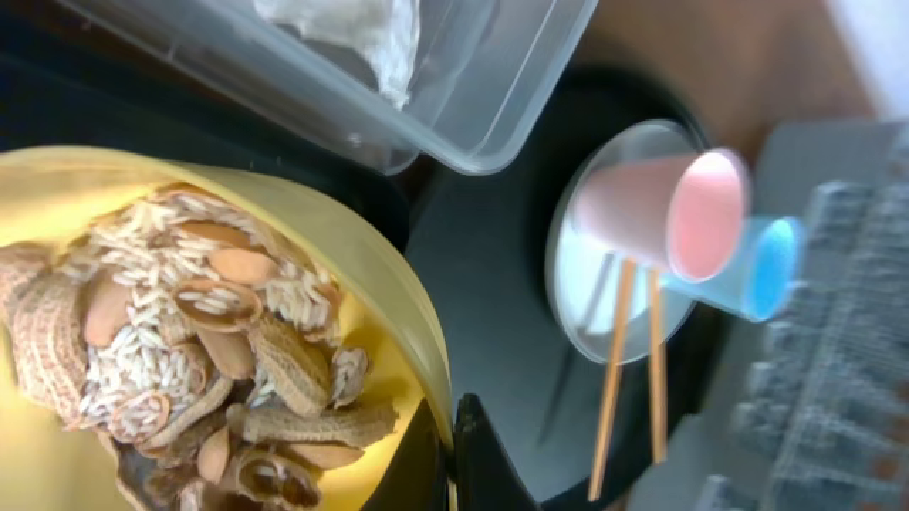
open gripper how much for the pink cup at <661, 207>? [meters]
0.067 m.
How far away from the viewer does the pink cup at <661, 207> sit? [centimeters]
25.5 cm.
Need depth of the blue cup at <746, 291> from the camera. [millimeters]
312 mm.
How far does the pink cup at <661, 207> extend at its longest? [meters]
0.099 m.
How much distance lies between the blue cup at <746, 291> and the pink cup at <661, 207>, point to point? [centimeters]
11.3 cm.
